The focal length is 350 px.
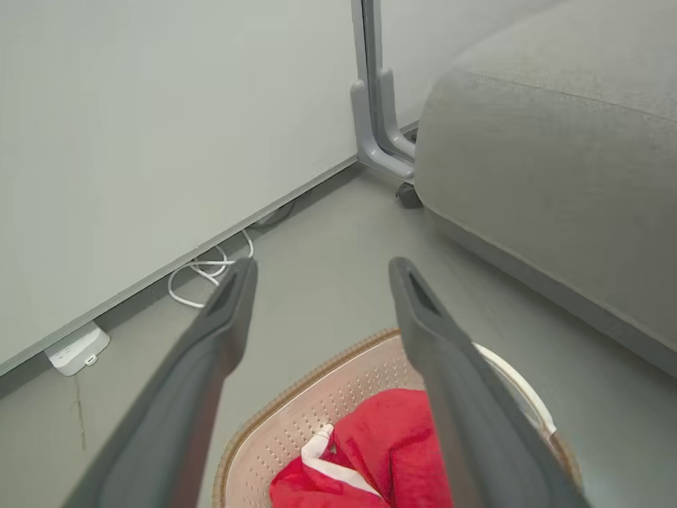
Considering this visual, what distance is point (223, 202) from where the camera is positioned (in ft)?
2.143

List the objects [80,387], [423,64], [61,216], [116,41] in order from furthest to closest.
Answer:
[423,64]
[80,387]
[61,216]
[116,41]

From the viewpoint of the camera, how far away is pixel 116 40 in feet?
1.404

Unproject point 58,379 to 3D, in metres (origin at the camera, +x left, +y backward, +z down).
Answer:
(0.502, -0.600, 0.227)

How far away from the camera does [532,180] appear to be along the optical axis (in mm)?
403

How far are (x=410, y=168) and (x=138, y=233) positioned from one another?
0.553 m

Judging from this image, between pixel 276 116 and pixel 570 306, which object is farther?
pixel 276 116

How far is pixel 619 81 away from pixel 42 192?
0.713 metres

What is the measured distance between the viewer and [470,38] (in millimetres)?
847

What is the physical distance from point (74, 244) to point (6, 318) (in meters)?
0.158

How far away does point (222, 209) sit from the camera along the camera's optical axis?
2.163 feet

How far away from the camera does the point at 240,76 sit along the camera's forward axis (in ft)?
1.812

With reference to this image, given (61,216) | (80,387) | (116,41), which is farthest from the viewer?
(80,387)

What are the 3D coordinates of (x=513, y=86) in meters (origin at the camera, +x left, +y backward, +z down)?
(-0.204, -0.393, -0.196)

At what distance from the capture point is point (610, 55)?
0.350 meters

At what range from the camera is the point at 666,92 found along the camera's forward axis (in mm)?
301

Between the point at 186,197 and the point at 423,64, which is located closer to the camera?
the point at 186,197

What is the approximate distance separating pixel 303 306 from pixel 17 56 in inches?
20.71

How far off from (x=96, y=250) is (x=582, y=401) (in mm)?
751

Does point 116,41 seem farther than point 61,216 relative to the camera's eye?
No

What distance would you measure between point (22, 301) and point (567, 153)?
77.4 cm

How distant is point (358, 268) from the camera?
67.6cm

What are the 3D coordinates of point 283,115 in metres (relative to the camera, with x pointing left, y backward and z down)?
(0.102, -0.638, -0.262)
